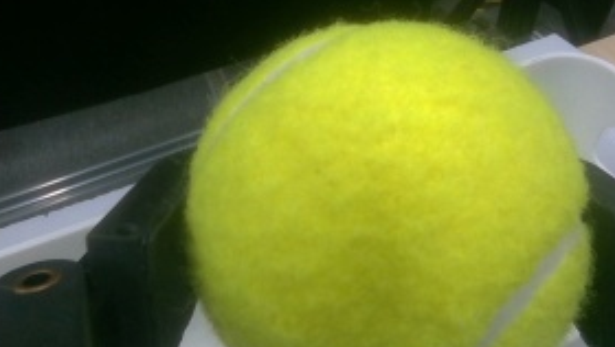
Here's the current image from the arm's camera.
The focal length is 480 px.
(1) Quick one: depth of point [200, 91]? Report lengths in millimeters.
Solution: The distance from the camera to point [200, 91] is 1455 mm.
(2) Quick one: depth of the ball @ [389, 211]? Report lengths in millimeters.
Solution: The distance from the camera to the ball @ [389, 211] is 62 mm.
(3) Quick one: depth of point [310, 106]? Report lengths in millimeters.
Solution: The distance from the camera to point [310, 106] is 65 mm.
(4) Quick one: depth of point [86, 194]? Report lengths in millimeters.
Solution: The distance from the camera to point [86, 194] is 1235 mm.
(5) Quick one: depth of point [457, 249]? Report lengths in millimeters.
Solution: The distance from the camera to point [457, 249] is 63 mm.
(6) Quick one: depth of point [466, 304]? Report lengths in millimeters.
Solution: The distance from the camera to point [466, 304] is 64 mm.
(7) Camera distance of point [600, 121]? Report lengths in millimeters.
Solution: In this image, the depth of point [600, 121] is roughly 197 mm.
